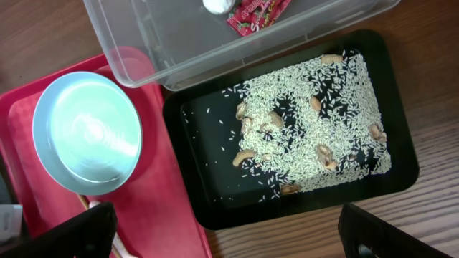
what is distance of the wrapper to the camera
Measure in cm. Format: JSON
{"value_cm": 29}
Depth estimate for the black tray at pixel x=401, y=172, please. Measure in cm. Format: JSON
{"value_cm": 27}
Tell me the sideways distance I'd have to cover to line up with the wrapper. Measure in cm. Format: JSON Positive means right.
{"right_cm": 4}
